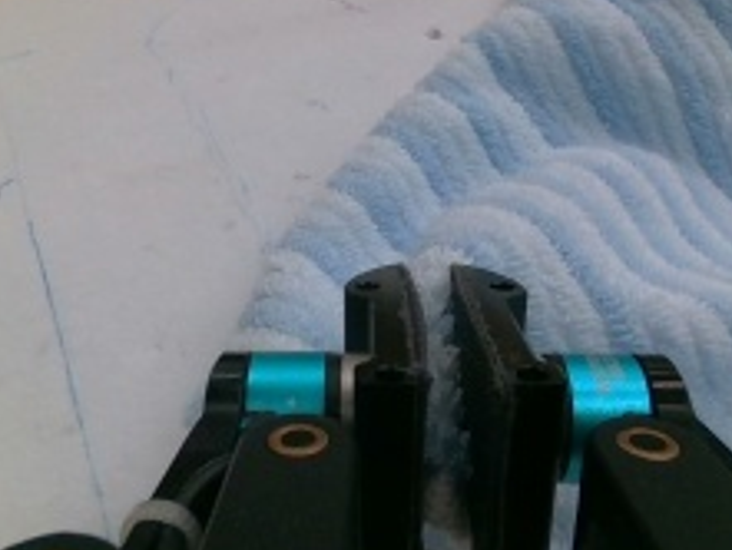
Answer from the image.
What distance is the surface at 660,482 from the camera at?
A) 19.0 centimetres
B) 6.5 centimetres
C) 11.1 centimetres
B)
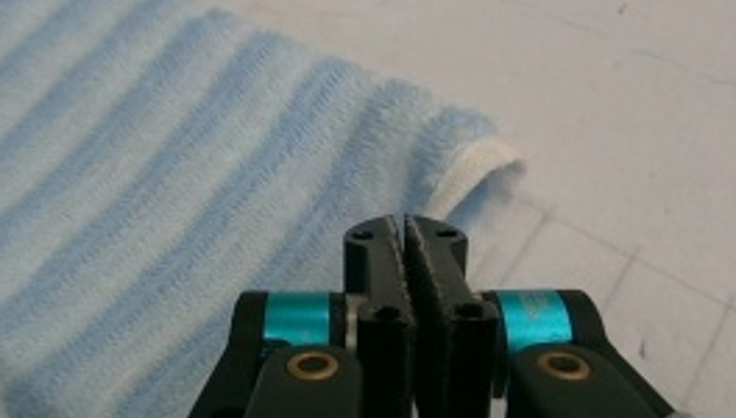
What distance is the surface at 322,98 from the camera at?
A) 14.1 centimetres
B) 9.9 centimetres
A)
